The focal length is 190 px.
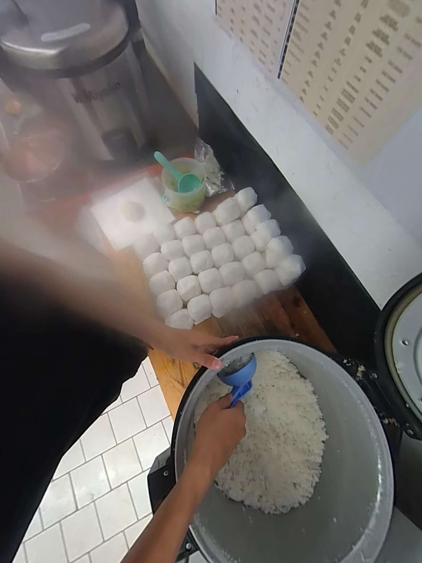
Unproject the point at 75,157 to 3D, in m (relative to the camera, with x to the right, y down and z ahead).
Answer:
(-0.560, -0.510, 0.794)

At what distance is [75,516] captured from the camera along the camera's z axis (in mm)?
1012

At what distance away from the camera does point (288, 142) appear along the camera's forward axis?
1.558 feet

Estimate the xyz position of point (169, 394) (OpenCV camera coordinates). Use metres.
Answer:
(-0.137, 0.370, 0.631)

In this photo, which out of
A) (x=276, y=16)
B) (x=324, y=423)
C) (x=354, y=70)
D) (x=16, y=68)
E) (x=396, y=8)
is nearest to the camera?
(x=396, y=8)

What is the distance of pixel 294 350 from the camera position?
37.2cm

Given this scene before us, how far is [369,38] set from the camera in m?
0.265

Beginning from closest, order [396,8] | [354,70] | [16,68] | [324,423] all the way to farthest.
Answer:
[396,8] < [354,70] < [324,423] < [16,68]

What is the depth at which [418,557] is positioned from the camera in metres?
0.296

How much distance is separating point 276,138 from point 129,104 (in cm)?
52.0

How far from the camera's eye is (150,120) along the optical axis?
70.9 cm

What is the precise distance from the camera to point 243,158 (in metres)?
0.676

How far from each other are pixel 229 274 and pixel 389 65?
1.714 feet

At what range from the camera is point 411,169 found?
32.7 cm

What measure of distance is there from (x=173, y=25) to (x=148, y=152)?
1.493ft

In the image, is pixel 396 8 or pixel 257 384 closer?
pixel 396 8

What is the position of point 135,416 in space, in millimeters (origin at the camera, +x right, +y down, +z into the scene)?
(-477, 849, 1209)

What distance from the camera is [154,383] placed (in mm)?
1253

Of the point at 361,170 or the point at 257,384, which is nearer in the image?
the point at 361,170

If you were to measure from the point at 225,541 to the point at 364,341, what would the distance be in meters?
0.579

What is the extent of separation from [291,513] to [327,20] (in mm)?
866

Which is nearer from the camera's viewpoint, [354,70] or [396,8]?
[396,8]

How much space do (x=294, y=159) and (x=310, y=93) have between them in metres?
0.122
